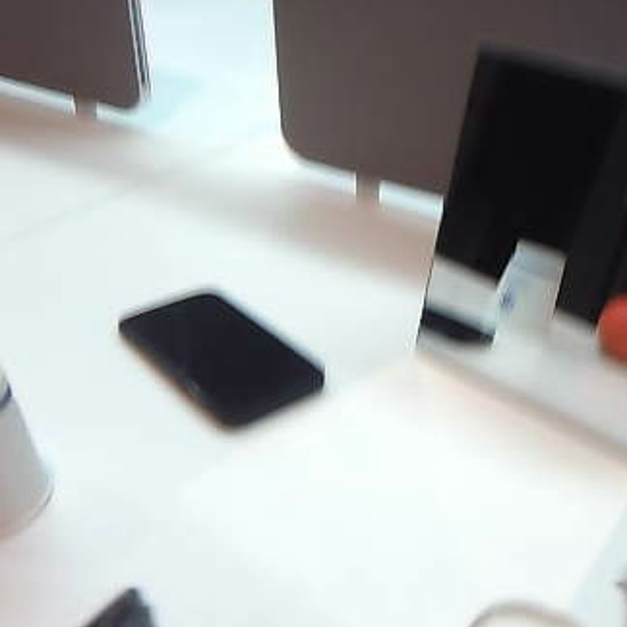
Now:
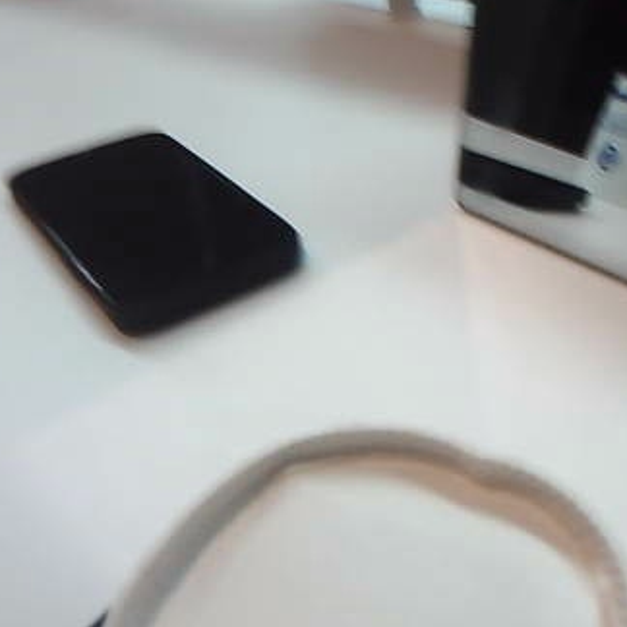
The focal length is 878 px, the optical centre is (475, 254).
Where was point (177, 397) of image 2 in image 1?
[263, 466]
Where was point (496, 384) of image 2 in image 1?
[445, 459]
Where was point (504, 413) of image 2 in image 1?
[450, 475]
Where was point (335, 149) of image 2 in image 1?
[333, 305]
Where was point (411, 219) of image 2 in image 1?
[388, 357]
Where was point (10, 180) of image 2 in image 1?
[120, 323]
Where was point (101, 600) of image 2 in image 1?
[248, 568]
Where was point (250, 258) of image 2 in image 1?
[295, 382]
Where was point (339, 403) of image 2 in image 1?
[358, 469]
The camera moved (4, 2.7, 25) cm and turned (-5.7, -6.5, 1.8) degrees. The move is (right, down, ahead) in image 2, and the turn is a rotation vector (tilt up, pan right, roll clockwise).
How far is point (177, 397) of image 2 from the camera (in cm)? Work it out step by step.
Match in image 1: (263, 466)
Lens distortion: small
Corrected for the turn = (263, 466) rotated by (5.7, 6.5, -1.8) degrees = (374, 377)
Parallax in x = 374 - 177 = 197 px
Pixels from centre = 374 - 475 = -101 px
Depth = (focal length · move right - pixels from centre · move ahead) / parallax = (878 · 4 - (-101) · 25) / 197 = (3512 - (-2525)) / 197 = 6037 / 197 = 30.6 cm
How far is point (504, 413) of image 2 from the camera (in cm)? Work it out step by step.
Match in image 1: (450, 475)
Lens distortion: small
Corrected for the turn = (450, 475) rotated by (5.7, 6.5, -1.8) degrees = (555, 384)
Parallax in x = 555 - 504 = 51 px
Pixels from centre = 555 - 475 = 80 px
Depth = (focal length · move right - pixels from centre · move ahead) / parallax = (878 · 4 - 80 · 25) / 51 = (3512 - 2000) / 51 = 1512 / 51 = 29.6 cm
